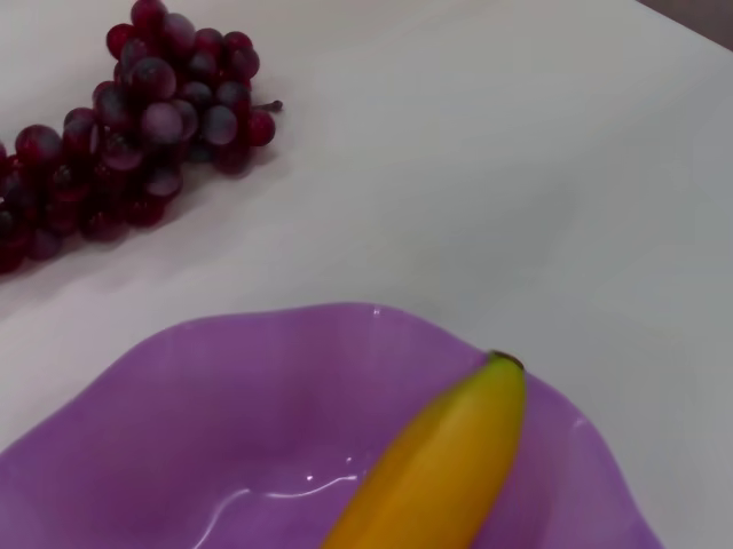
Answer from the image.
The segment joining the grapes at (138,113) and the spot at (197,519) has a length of 17.0 cm.
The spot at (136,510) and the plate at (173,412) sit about 3.5 cm from each other.
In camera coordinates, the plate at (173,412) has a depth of 23.9 cm.
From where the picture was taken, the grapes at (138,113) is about 30.0 cm away.
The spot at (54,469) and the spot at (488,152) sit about 25.3 cm from each other.
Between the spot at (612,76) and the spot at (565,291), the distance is 16.4 cm.
